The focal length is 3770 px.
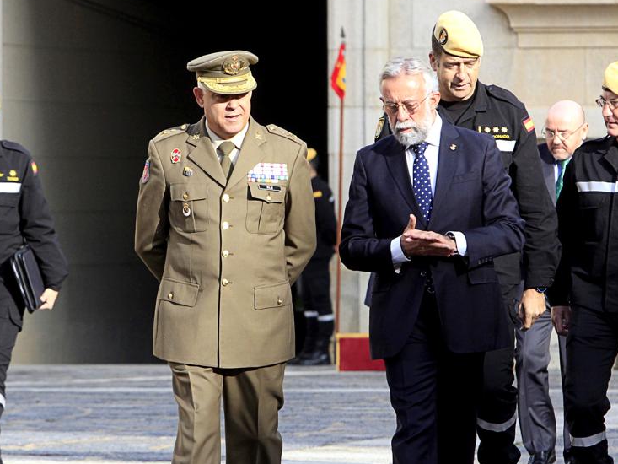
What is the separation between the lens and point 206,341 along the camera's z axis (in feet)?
45.1

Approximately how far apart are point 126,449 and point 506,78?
578 inches

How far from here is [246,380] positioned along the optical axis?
13931mm

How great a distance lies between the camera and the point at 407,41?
1443 inches

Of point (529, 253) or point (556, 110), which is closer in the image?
point (529, 253)

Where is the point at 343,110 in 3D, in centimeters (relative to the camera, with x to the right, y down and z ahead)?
(33, -118, 3653)

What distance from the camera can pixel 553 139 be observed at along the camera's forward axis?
19820 millimetres

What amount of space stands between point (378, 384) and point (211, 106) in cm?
1713

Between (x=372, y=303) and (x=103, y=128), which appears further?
(x=103, y=128)

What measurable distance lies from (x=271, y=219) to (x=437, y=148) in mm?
747

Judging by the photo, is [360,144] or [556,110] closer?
[556,110]

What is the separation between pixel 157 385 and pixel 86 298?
37.9 ft

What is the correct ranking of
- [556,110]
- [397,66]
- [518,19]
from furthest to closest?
[518,19]
[556,110]
[397,66]

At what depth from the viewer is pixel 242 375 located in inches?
548

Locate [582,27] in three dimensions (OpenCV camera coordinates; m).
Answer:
(2.61, -1.95, 36.09)

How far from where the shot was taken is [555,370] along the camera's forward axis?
33.9m

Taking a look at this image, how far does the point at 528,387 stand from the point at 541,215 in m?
4.78

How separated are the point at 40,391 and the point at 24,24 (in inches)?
377

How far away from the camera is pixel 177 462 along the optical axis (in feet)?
44.9

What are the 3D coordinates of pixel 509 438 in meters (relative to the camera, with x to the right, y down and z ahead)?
(0.77, 0.79, 14.47)

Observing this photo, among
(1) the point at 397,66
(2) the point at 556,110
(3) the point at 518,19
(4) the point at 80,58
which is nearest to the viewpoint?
(1) the point at 397,66

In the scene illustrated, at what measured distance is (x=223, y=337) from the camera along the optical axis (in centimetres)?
1374

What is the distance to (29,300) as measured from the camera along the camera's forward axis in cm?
1858
